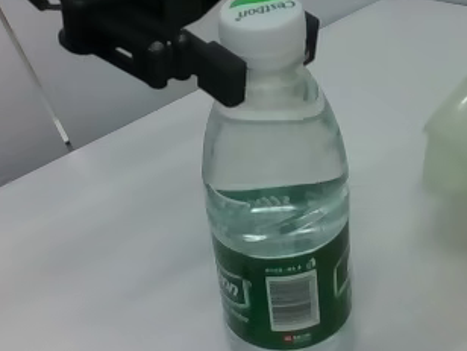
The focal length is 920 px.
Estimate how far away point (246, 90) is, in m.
0.352
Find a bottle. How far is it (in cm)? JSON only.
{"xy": [275, 158], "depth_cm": 36.0}
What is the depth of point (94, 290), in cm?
56.8
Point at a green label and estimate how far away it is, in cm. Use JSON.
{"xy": [281, 303], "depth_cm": 38.4}
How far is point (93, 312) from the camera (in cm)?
54.5
